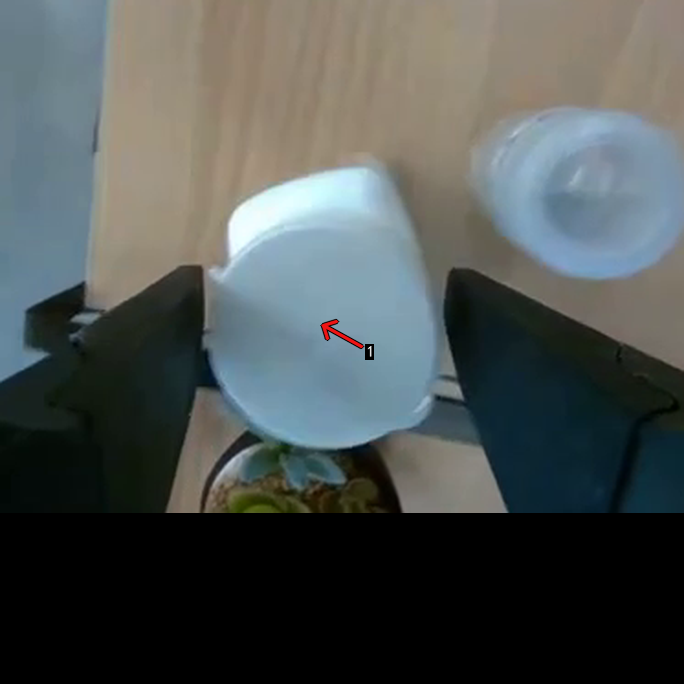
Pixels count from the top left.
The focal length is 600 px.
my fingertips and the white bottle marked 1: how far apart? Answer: 1.6 cm
